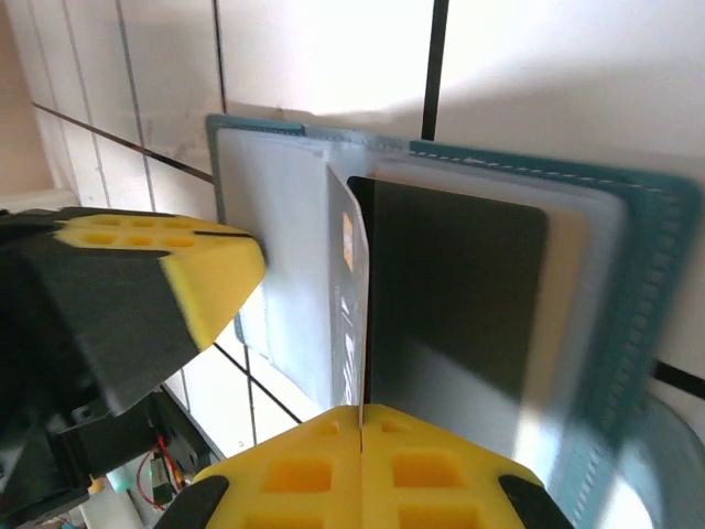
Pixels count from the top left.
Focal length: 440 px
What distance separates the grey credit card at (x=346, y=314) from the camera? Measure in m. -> 0.125 m
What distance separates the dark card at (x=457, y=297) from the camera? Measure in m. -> 0.100 m
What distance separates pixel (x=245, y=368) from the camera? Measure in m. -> 0.228 m
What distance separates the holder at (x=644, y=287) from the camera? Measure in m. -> 0.076 m
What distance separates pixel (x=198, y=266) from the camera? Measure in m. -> 0.136 m
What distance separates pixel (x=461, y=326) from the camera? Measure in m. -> 0.102 m
